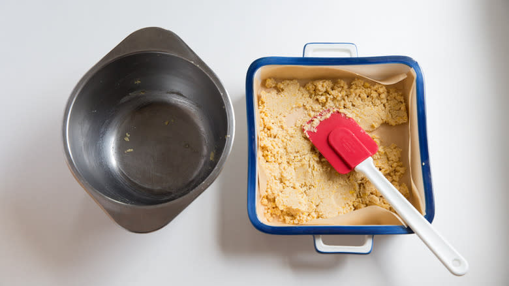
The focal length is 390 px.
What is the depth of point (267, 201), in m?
0.510
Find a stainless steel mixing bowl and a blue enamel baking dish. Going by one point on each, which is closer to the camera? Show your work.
Stainless steel mixing bowl: pixel (147, 130), depth ≈ 56.0 cm
Blue enamel baking dish: pixel (254, 145), depth ≈ 48.4 cm
Comparison: 48.4 < 56.0
Closer: blue enamel baking dish
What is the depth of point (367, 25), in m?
0.596
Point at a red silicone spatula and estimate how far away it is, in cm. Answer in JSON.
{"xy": [359, 159], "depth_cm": 49.7}
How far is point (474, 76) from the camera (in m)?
0.583
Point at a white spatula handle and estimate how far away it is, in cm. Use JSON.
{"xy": [415, 219], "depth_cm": 46.6}
